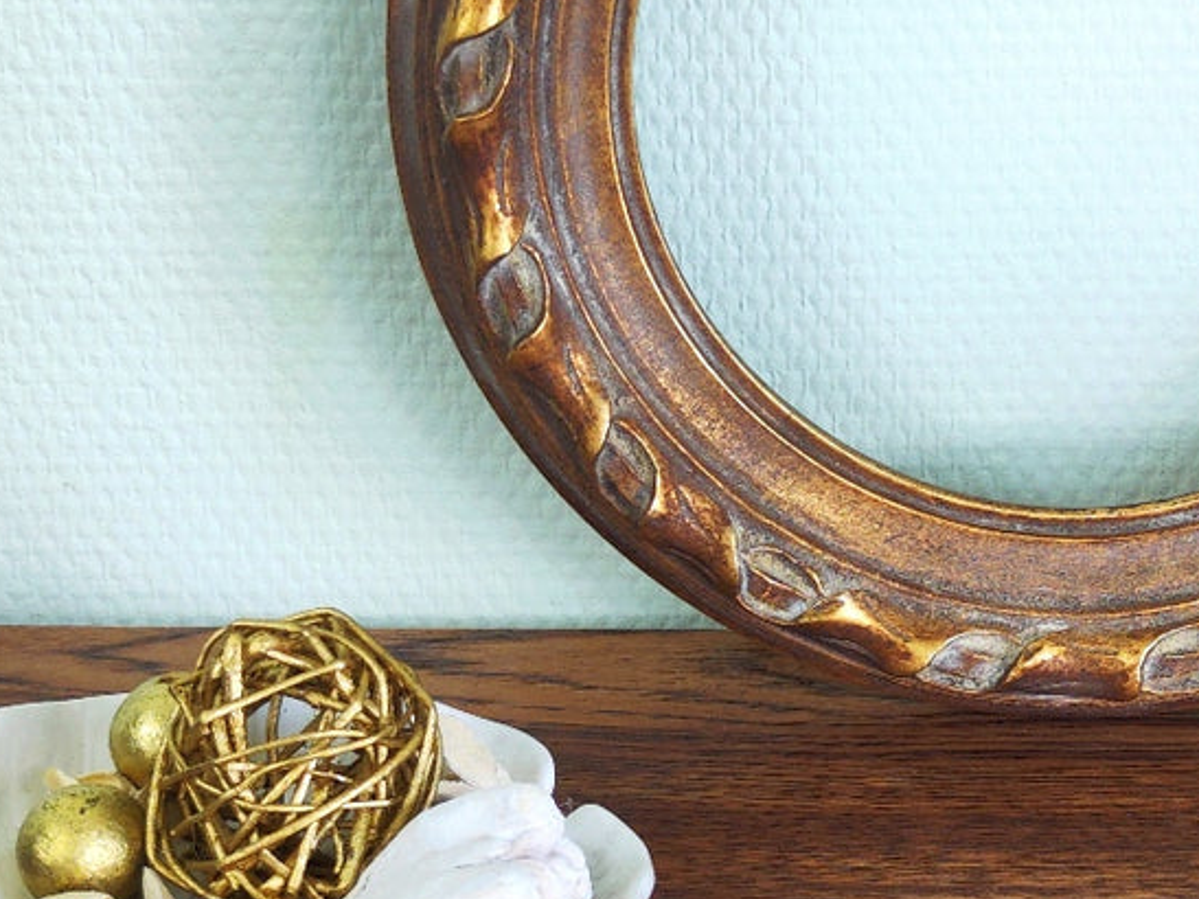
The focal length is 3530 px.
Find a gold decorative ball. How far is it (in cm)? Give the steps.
Position in the image: (288, 764)
Edge pixels: (183, 891), (380, 647)
Span in pixels = √((380 − 183)² + (891 − 647)²) = 314 px
True span ≈ 6.7 cm
Distance = focal length × true span / span in pixels = 3530 × 6.7 / 314 = 75.3 cm
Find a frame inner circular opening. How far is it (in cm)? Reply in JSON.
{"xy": [1077, 71], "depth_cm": 84.9}
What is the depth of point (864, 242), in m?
0.863
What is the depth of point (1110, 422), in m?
0.883
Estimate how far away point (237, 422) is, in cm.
89.0
